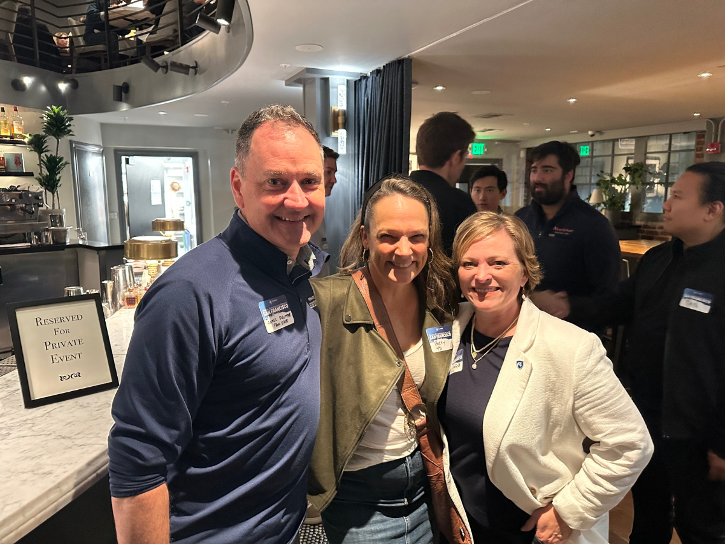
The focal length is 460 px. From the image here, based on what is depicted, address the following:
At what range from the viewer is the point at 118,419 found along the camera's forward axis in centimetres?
92

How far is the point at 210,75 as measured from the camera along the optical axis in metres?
5.50

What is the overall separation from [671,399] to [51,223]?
6.93m

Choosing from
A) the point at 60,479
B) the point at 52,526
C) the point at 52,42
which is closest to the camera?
the point at 60,479

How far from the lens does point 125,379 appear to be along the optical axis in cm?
93

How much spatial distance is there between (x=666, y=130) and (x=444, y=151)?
3.45 feet

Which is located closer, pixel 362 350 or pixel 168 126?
pixel 362 350

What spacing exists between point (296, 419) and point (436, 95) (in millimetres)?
4377

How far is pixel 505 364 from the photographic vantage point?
136cm

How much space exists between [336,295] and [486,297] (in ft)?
1.53

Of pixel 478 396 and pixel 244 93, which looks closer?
pixel 478 396

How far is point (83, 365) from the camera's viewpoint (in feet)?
4.68

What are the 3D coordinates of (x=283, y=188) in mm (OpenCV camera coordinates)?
(-193, -204, 1110)

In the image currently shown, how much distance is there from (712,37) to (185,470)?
127 inches

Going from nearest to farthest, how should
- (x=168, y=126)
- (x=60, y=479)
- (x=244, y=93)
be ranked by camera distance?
(x=60, y=479) < (x=244, y=93) < (x=168, y=126)

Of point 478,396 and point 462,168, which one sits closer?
point 478,396

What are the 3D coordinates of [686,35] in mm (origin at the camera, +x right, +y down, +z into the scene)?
(1893, -1380, 2670)

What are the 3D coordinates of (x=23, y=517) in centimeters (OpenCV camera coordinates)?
(-68, 49, 91)

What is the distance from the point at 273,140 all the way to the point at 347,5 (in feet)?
8.51

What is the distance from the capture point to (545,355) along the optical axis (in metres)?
1.33

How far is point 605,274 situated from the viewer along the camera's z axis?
7.38ft

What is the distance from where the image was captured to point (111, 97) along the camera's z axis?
7.44 m

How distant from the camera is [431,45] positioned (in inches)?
154
